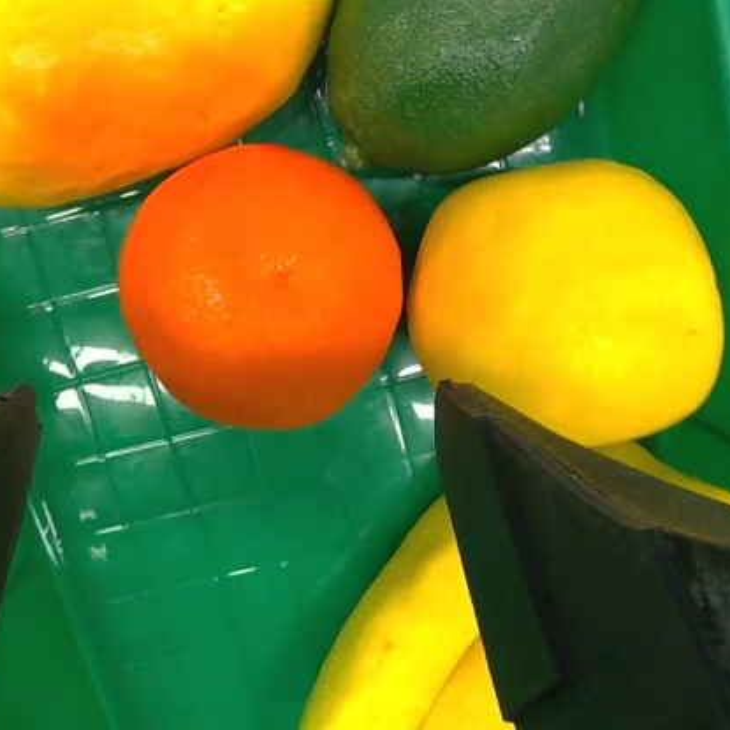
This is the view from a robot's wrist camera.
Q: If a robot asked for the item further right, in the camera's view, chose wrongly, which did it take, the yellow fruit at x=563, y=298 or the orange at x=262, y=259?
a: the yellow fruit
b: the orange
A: b
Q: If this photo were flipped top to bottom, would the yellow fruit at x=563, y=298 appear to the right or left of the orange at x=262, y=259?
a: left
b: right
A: b
